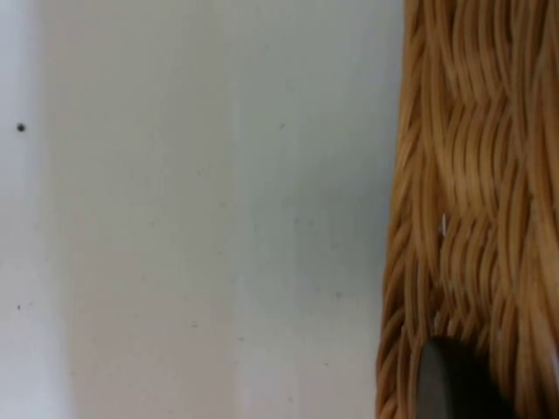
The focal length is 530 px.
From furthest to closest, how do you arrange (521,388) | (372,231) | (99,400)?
(372,231) → (99,400) → (521,388)

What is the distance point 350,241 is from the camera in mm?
206

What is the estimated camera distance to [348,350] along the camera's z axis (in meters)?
0.209

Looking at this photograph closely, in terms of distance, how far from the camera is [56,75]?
158 mm

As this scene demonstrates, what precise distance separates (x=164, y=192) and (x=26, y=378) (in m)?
0.068

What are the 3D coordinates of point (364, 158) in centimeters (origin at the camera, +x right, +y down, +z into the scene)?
(3.2, -2.3, 20.6)

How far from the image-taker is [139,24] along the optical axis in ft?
0.558

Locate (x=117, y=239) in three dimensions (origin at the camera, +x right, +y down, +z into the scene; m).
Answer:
(-0.052, 0.006, 0.168)

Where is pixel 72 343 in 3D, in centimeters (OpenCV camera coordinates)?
(-6.3, 3.8, 16.3)

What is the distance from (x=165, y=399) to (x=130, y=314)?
32mm

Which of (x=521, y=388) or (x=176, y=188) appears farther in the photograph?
(x=176, y=188)

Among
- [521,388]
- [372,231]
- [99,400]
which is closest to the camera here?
[521,388]

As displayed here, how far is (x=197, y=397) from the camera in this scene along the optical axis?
0.603 feet

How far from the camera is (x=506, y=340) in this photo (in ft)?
0.338

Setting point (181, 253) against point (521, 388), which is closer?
point (521, 388)

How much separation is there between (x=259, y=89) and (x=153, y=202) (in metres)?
0.055

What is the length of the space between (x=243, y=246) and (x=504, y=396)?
0.369ft

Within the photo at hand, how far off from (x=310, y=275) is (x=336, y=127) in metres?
0.056

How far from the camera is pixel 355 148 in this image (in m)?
0.205

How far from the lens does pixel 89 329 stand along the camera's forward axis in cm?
16.5

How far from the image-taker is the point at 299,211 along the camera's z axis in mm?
196

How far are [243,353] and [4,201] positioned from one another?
0.299ft

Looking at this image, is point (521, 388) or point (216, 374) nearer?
point (521, 388)
